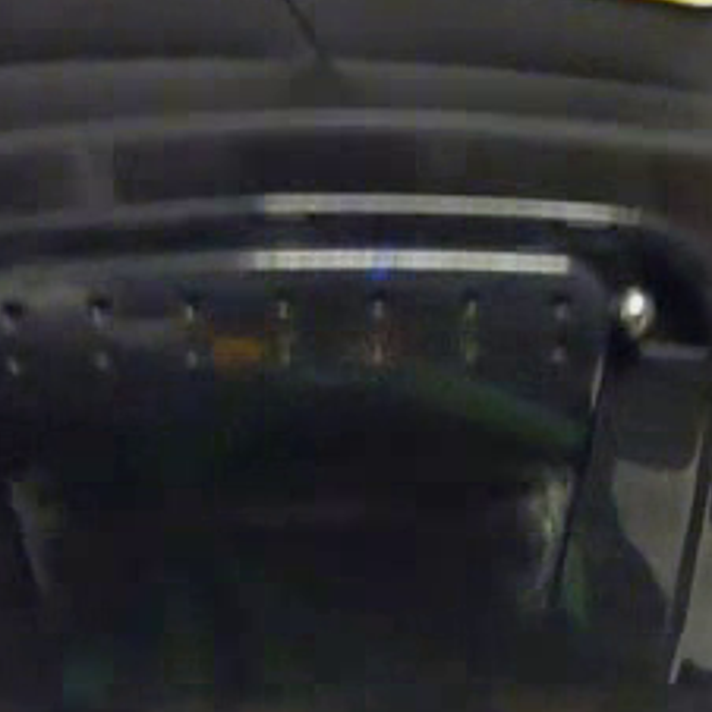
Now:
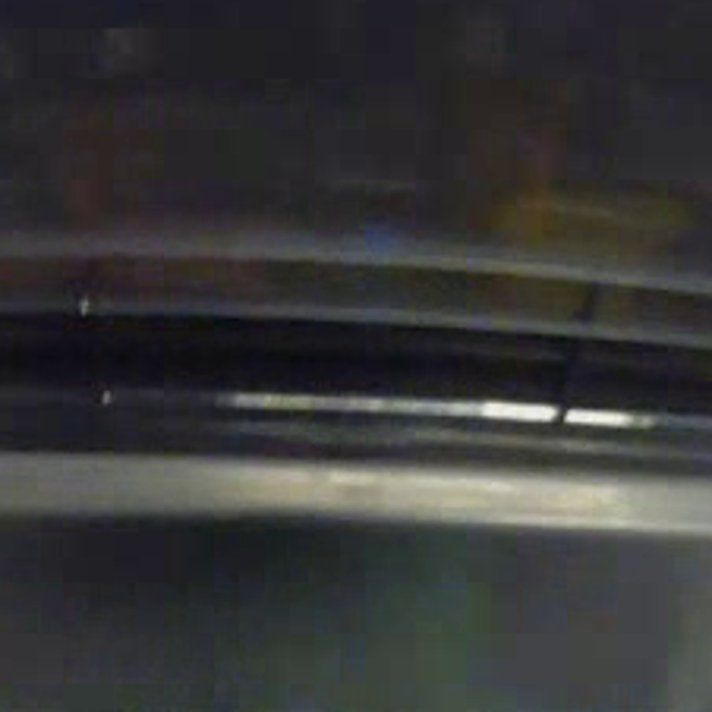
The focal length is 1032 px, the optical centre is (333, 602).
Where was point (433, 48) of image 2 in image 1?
[372, 693]
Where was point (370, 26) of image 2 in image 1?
[337, 687]
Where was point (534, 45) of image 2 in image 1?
[427, 684]
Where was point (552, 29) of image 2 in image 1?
[437, 674]
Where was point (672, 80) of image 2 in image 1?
[509, 689]
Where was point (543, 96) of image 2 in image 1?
[437, 709]
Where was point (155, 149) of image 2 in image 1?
out of view
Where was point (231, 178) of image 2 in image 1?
out of view
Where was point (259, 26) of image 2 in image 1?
[278, 692]
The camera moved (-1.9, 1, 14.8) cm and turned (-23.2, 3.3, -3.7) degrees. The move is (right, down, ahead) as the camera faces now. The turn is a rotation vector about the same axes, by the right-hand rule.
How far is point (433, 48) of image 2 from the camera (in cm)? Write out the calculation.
Match in image 1: (372, 693)
Lens distortion: too large to triangulate
Depth ≈ 14.1 cm
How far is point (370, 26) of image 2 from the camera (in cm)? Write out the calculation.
Match in image 1: (337, 687)
Lens distortion: too large to triangulate
Depth ≈ 13.6 cm
